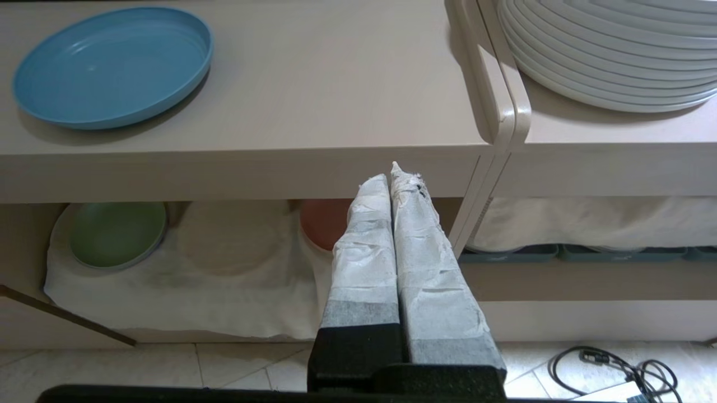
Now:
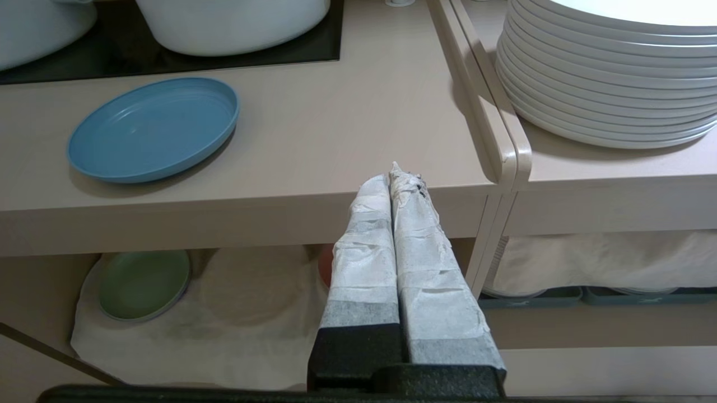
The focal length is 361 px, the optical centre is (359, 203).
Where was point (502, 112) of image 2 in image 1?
[502, 65]
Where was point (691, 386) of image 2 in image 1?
[643, 333]
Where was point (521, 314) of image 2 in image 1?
[498, 268]
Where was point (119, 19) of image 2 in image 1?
out of view
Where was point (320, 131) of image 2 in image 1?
[304, 77]
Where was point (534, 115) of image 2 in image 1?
[536, 70]
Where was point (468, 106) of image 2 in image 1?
[465, 55]
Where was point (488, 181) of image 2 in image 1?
[483, 141]
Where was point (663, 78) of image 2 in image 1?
[682, 35]
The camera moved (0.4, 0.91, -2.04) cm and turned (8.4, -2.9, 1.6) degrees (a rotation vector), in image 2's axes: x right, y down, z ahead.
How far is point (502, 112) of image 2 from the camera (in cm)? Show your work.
In image 1: (502, 65)
Lens distortion: small
Corrected for the turn = (502, 65) rotated by (-8.4, 2.9, -1.6) degrees = (514, 117)
Disparity in x = 514 − 502 = 12 px
Pixels from centre = 514 − 359 = 155 px
Depth = (focal length × move right − pixels from centre × move ahead) ÷ disparity = (361 × 0.4 − 155 × (-2.04)) ÷ 12 = (144.4 − (-316.2)) ÷ 12 = 460.6 ÷ 12 = 38.4 cm
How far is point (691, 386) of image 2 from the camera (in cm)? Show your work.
In image 1: (643, 333)
Lens distortion: small
Corrected for the turn = (643, 333) rotated by (-8.4, 2.9, -1.6) degrees = (700, 395)
Disparity in x = 700 − 691 = 9 px, too small to triangulate
Depth by eye ≈ 88.8 cm
